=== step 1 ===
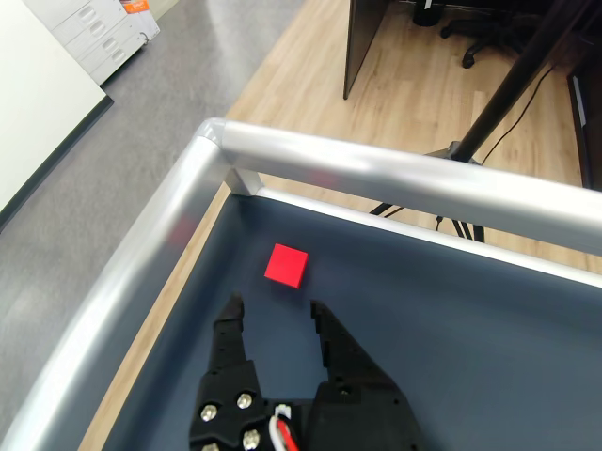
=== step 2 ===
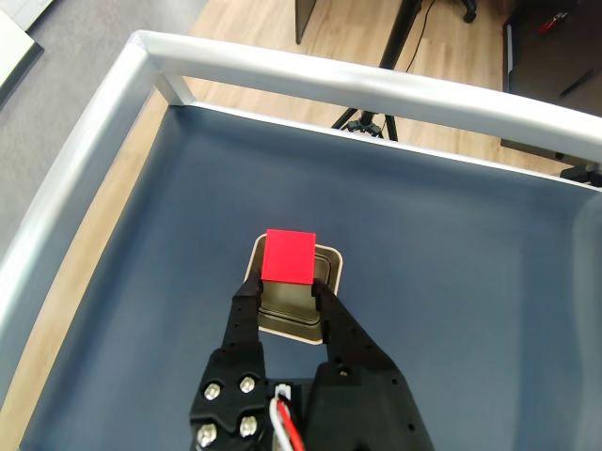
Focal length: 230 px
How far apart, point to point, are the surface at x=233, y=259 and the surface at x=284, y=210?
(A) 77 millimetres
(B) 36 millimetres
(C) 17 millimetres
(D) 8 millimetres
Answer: A
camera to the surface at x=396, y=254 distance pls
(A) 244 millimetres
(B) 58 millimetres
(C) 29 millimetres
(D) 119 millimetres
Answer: A
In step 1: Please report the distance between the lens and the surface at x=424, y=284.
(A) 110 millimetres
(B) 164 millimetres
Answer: B
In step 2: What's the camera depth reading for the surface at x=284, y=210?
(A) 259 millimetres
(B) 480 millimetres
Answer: A
